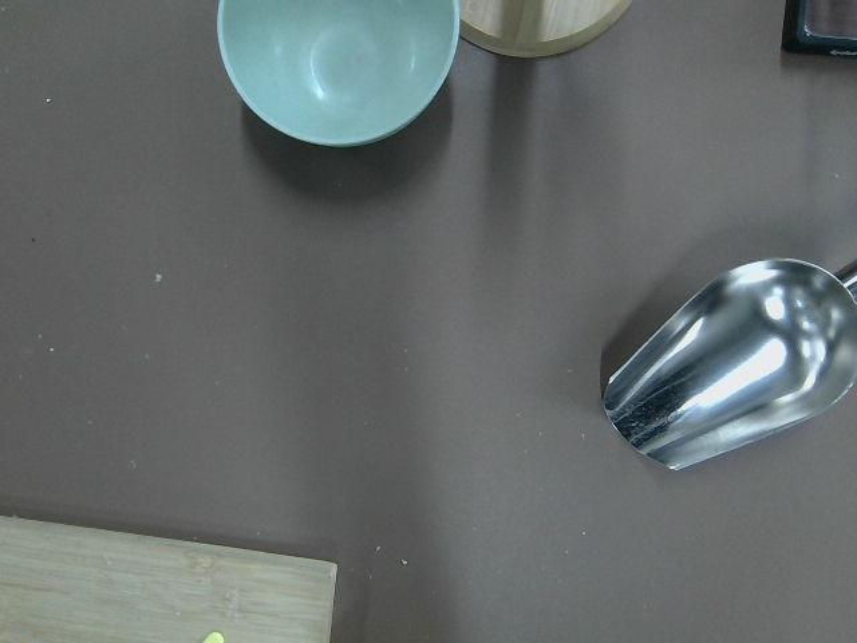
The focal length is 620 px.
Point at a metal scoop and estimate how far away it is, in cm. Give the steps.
Pixel: (757, 354)
Edges: (709, 285), (771, 433)
Apparent size = √((771 - 709)² + (433 - 285)²) = 160 px
Real size ≈ 9.4 cm
Depth = focal length × real size / apparent size = 620 × 9.4 / 160 = 36.4 cm
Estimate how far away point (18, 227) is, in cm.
40.6
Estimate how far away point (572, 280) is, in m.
0.388
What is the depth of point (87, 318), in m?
0.406
